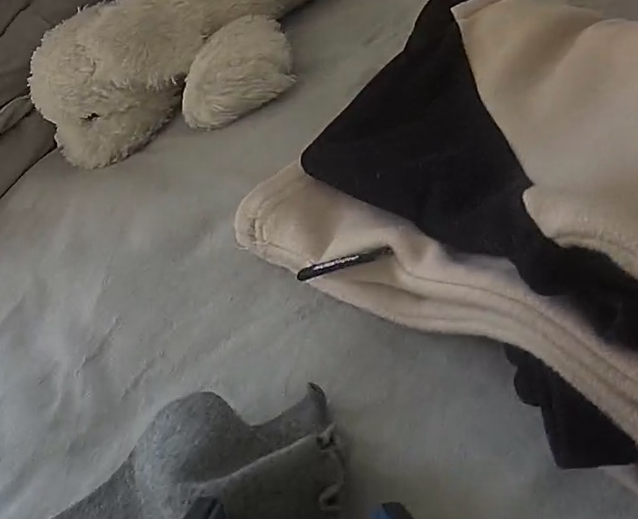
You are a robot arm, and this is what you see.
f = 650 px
| depth reading for pixel (206, 5) (millimetres) | 413 |
| farthest of pixel (139, 472) and the white plush toy at (256, 28) | white plush toy at (256, 28) |
| pixel (11, 346) depth (from camera) (millimetres) | 336 |
| farther target (pixel (465, 154), pixel (30, 146)) | pixel (30, 146) |
| distance camera to pixel (82, 236) (millimetres) | 382 |
| pixel (434, 132) camera distance (millimetres) | 247 |
